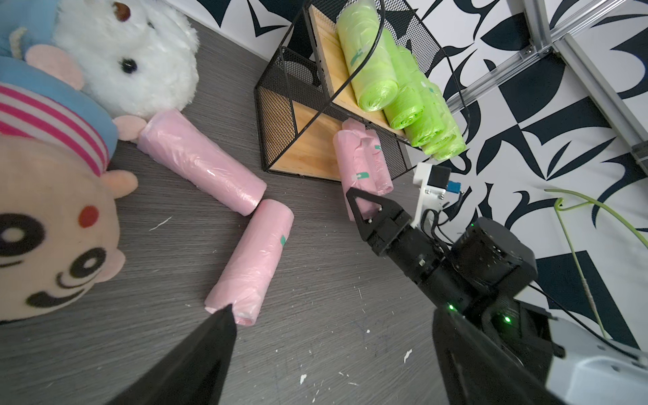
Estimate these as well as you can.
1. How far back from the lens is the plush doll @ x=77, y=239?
Approximately 14 cm.
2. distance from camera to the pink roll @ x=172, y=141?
Approximately 24 cm.
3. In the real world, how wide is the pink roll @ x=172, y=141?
Approximately 5 cm.
